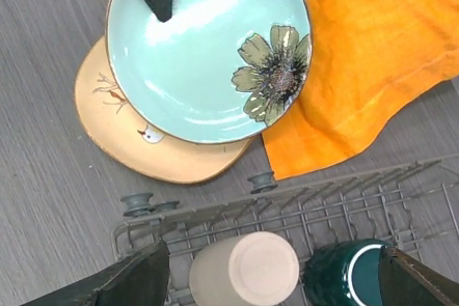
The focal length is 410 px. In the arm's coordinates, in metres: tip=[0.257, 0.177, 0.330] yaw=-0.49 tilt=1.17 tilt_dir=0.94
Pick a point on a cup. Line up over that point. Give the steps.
Cup: pixel (242, 274)
Going straight down, the gripper lands at: (182, 295)
Gap right in the image ~ 0.031 m
Gap up in the image ~ 0.011 m
Image right, in the arm's axes = (cos(yaw), sin(yaw)) = (cos(-0.49), sin(-0.49)) = (0.882, -0.471)
Image up, in the arm's axes = (-sin(yaw), cos(yaw)) = (0.471, 0.882)
Move = gap right * image right + gap up * image up = 0.031 * (0.882, -0.471) + 0.011 * (0.471, 0.882) = (0.033, -0.005) m
Target = tip + move = (0.257, 0.177) + (0.033, -0.005) = (0.290, 0.172) m
Length of the move = sqrt(0.033**2 + (-0.005)**2) = 0.033 m
Lined up to begin with (within 0.02 m)? 0.033 >= 0.02, so no
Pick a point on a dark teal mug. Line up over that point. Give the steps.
Dark teal mug: pixel (342, 286)
Going straight down, the gripper lands at: (182, 295)
Gap right in the image ~ 0.145 m
Gap up in the image ~ 0.009 m
Image right, in the arm's axes = (cos(yaw), sin(yaw)) = (cos(-0.49), sin(-0.49)) = (0.882, -0.471)
Image up, in the arm's axes = (-sin(yaw), cos(yaw)) = (0.471, 0.882)
Move = gap right * image right + gap up * image up = 0.145 * (0.882, -0.471) + 0.009 * (0.471, 0.882) = (0.132, -0.060) m
Target = tip + move = (0.257, 0.177) + (0.132, -0.060) = (0.389, 0.117) m
Length of the move = sqrt(0.132**2 + (-0.060)**2) = 0.145 m
Lined up to begin with (within 0.02 m)? 0.145 >= 0.02, so no
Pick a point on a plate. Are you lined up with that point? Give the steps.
Plate: pixel (214, 74)
Going straight down, the gripper lands at: (182, 295)
Gap right in the image ~ 0.007 m
Gap up in the image ~ 0.217 m
Image right, in the arm's axes = (cos(yaw), sin(yaw)) = (cos(-0.49), sin(-0.49)) = (0.882, -0.471)
Image up, in the arm's axes = (-sin(yaw), cos(yaw)) = (0.471, 0.882)
Move = gap right * image right + gap up * image up = 0.007 * (0.882, -0.471) + 0.217 * (0.471, 0.882) = (0.108, 0.188) m
Target = tip + move = (0.257, 0.177) + (0.108, 0.188) = (0.365, 0.365) m
Length of the move = sqrt(0.108**2 + 0.188**2) = 0.217 m
Lined up (within 0.02 m)? 0.217 >= 0.02, so no
